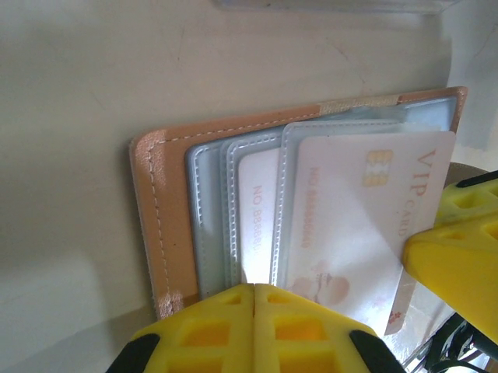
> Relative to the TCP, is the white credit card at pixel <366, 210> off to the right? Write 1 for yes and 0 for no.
1
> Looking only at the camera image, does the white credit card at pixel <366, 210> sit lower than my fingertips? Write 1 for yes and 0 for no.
0
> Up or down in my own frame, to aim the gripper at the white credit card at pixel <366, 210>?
up
